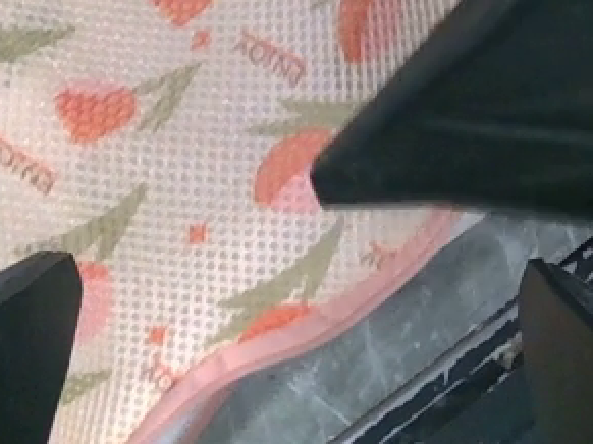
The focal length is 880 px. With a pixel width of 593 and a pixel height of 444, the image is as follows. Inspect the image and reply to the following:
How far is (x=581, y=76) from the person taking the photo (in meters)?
0.17

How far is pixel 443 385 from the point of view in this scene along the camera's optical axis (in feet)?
1.10

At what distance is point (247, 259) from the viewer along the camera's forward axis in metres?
0.23

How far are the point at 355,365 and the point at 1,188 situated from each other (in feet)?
0.49

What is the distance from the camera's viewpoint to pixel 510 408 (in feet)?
1.12

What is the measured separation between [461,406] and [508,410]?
0.062 ft

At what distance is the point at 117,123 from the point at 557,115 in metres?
0.12

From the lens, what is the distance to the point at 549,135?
0.19 metres

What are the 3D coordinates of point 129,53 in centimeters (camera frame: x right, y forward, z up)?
(-4.5, 23.8, 4.6)

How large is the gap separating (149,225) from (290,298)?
0.137ft

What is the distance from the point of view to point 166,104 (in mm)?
235

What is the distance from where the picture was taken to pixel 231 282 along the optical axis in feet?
0.76

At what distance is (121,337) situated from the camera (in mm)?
238

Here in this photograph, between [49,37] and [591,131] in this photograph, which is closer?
[591,131]

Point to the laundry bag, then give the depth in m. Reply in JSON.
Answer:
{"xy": [84, 62], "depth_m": 0.239}

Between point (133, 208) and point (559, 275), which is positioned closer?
point (559, 275)

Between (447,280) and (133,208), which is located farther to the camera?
(447,280)

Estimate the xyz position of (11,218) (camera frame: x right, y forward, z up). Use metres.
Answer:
(-0.077, 0.242, 0.001)
